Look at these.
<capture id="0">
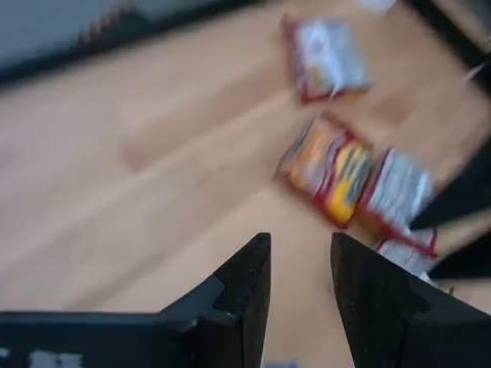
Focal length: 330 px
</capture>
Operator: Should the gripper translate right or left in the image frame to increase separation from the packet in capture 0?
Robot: left
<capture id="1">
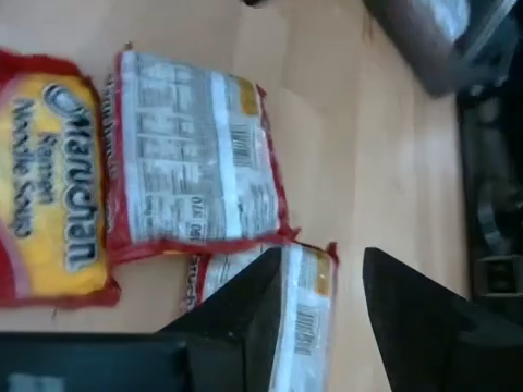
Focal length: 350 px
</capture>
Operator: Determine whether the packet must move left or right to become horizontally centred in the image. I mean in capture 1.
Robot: right
